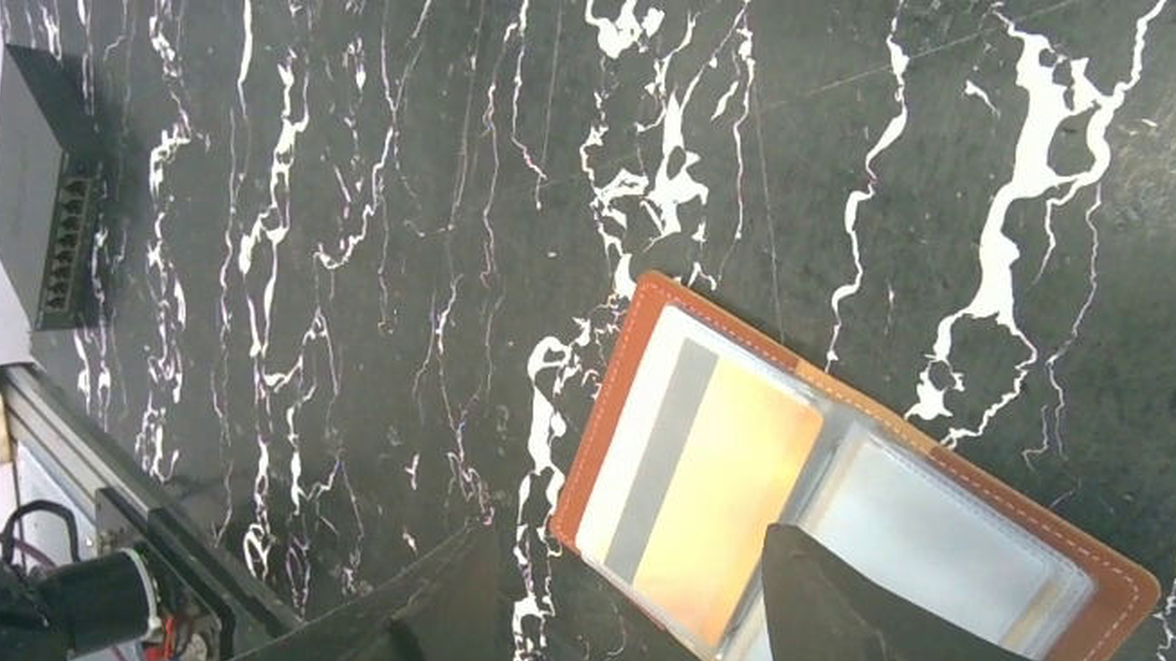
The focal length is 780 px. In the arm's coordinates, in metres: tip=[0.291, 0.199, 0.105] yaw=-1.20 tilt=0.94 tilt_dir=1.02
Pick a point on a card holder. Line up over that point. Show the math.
Card holder: pixel (735, 442)
Spot straight below the gripper: (802, 462)
Offset right in the image ≈ -0.021 m
Offset up in the image ≈ 0.003 m
Image right, in the arm's axes = (cos(yaw), sin(yaw)) = (cos(-1.20), sin(-1.20)) = (0.362, -0.932)
Image up, in the arm's axes = (-sin(yaw), cos(yaw)) = (0.932, 0.362)
Move = offset right * image right + offset up * image up = -0.021 * (0.362, -0.932) + 0.003 * (0.932, 0.362) = (-0.005, 0.021) m
New position = tip + move = (0.291, 0.199) + (-0.005, 0.021) = (0.286, 0.220) m
Distance to move = sqrt((-0.005)^2 + 0.021^2) = 0.022 m
Lined up before the move (within 0.02 m)? 0.022 >= 0.02, so no
